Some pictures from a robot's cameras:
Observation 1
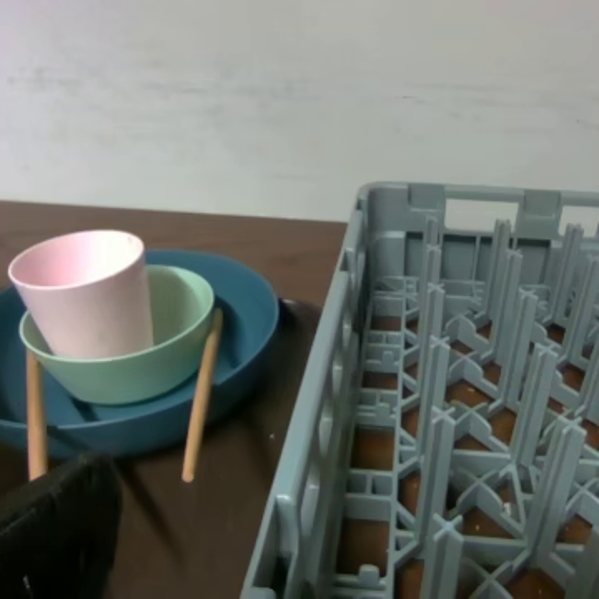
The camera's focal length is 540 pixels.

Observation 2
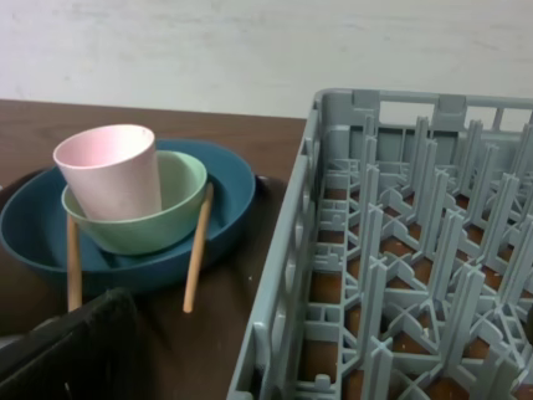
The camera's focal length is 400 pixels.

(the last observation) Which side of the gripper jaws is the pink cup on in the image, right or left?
Left

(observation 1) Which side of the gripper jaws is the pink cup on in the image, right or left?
Left

